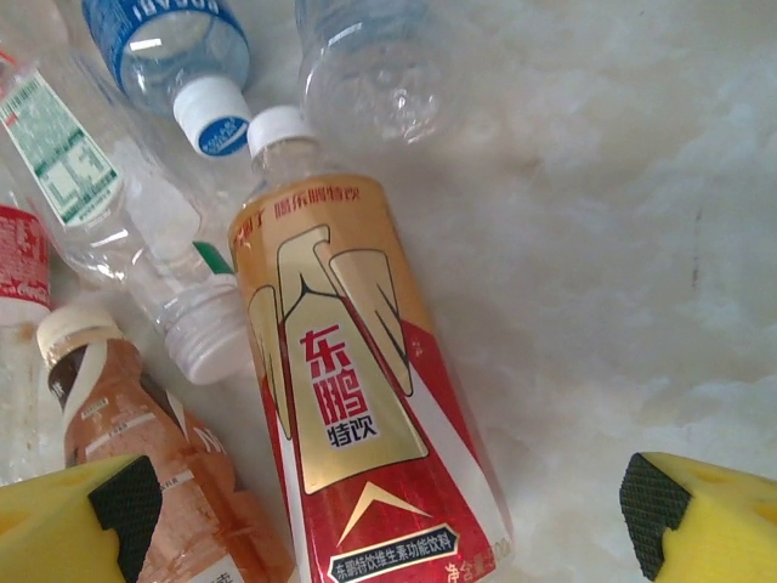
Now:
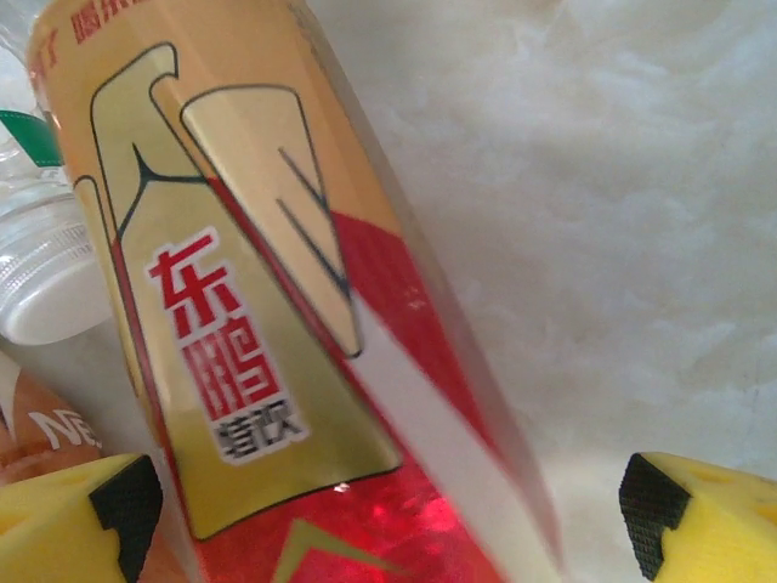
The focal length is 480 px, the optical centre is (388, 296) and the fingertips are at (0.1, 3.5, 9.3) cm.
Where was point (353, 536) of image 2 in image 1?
[399, 492]
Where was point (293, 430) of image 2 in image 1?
[372, 432]
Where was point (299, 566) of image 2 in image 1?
[366, 510]
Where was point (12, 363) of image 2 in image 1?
[178, 401]
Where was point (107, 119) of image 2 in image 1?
[286, 259]
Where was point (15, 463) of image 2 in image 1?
[189, 456]
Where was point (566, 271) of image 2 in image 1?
[549, 341]
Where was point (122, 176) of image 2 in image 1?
[291, 289]
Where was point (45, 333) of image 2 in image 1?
[206, 377]
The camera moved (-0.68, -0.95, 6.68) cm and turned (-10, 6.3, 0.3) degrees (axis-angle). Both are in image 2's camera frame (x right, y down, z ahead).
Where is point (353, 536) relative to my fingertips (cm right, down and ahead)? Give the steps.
Same point in image 1: (399, 492)
Lens distortion: small
Without the rotation = (399, 492) rotated by (10, -6.3, -0.3) degrees = (348, 400)
Parallax in y = 400 - 536 = -136 px
Pixels from centre = 400 - 296 = 104 px
Depth = (focal length * move down - pixels from centre * move ahead) / parallax = (480 * (-0.95) - 104 * 6.68) / (-136) = (-456 - 694.72) / (-136) = -1150.72 / (-136) = 8.5 cm
Right of the camera = (x - centre x) * depth / focal length = (353 - 388) * 8.5 / 480 = -0.6 cm
Down from the camera = (y - centre y) * depth / focal length = (536 - 296) * 8.5 / 480 = 4.2 cm
From the fingertips = (right, down, depth) - fingertips = (-0.6, 4.2, 8.5) - (0.1, 3.5, 9.3) = (-0.7, 0.7, -0.8) cm
Between the fingers? yes
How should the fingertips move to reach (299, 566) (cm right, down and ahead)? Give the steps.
Same point in image 1: (366, 510)
Lens distortion: small
Without the rotation = (366, 510) rotated by (10, -6.3, -0.3) degrees = (316, 418)
Parallax in y = 418 - 566 = -148 px
Pixels from centre = 418 - 296 = 122 px
Depth = (focal length * move down - pixels from centre * move ahead) / parallax = (480 * (-0.95) - 122 * 6.68) / (-148) = (-456 - 814.96) / (-148) = -1270.96 / (-148) = 8.6 cm
Right of the camera = (x - centre x) * depth / focal length = (299 - 388) * 8.6 / 480 = -1.6 cm
Down from the camera = (y - centre y) * depth / focal length = (566 - 296) * 8.6 / 480 = 4.8 cm
From the fingertips = (right, down, depth) - fingertips = (-1.6, 4.8, 8.6) - (0.1, 3.5, 9.3) = (-1.7, 1.3, -0.7) cm
Between the fingers? yes
